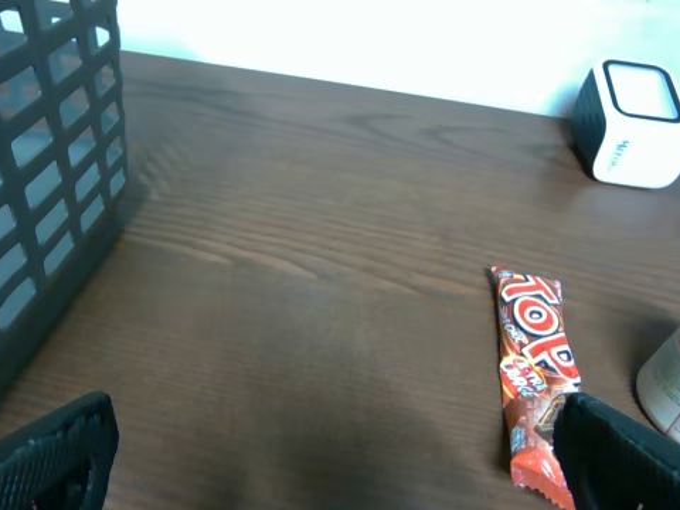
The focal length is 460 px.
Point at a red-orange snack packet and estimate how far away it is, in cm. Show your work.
Location: (537, 370)
Endpoints: (503, 391), (580, 383)
Apparent size = √((580 − 503)² + (391 − 383)²) = 77 px
Physical size ≈ 4.4 cm
Distance from the camera = focal length × physical size ÷ apparent size = 460 × 4.4 ÷ 77 = 26.3 cm
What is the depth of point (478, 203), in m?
0.41
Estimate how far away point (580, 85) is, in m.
0.55
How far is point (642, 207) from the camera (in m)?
0.43
